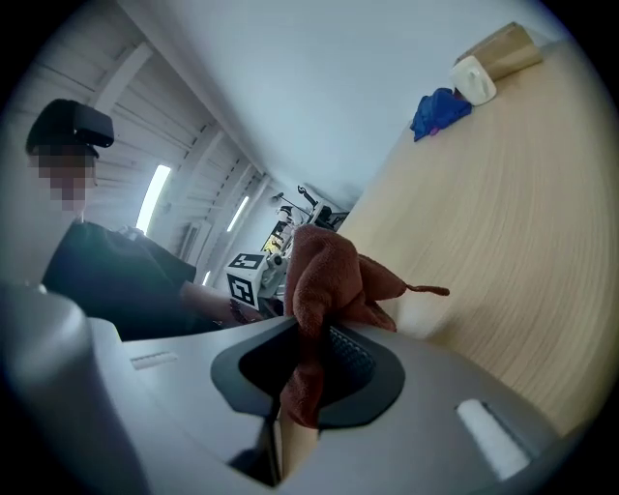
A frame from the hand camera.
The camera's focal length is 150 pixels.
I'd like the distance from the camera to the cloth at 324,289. 8.5 cm.
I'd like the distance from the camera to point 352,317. 9.5 cm.
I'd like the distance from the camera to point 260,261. 23.6 cm.
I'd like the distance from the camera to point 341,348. 7.4 cm.
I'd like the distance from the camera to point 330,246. 9.1 cm.
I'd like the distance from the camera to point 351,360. 6.6 cm.
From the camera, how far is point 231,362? 4.6 cm.
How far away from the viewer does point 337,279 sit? 8.8 cm.
